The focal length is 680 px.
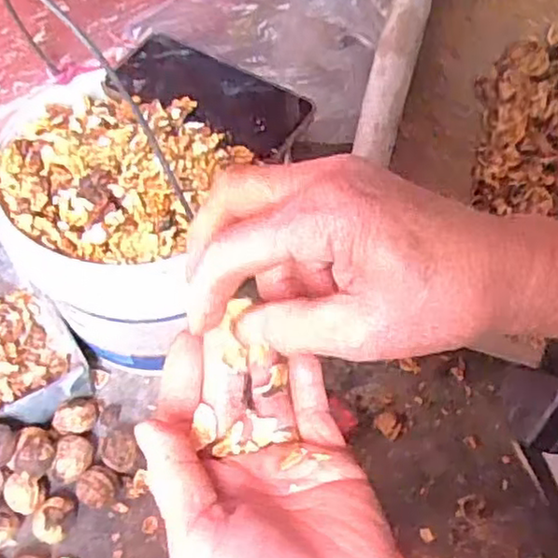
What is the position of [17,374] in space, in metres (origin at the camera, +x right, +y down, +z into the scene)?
(-0.219, 0.080, 0.575)

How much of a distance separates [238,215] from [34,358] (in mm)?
406

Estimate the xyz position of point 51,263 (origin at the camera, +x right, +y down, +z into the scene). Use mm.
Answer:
(-153, -10, 467)

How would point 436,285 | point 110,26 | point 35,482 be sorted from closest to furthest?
1. point 436,285
2. point 35,482
3. point 110,26

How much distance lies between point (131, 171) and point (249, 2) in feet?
0.61

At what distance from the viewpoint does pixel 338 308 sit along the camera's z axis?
23.0 cm

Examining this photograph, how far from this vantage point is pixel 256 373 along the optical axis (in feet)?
0.89

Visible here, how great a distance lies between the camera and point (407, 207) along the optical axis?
0.724ft

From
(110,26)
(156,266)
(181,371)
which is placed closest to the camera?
(181,371)

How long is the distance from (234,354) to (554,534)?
38.5cm

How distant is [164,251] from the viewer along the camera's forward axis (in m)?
0.46

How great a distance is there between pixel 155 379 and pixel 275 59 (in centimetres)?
29.4

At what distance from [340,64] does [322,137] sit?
0.07m

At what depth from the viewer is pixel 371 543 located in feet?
0.73

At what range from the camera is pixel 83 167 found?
0.49 meters

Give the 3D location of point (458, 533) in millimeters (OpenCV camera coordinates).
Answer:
(141, 200, 515)

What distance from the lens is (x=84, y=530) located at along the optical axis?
51.3cm

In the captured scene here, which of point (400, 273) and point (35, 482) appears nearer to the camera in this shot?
point (400, 273)

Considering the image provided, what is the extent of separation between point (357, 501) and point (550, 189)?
19.72 inches

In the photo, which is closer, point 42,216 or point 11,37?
point 42,216

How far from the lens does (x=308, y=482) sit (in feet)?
0.82

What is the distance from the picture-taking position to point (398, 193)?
0.23 meters
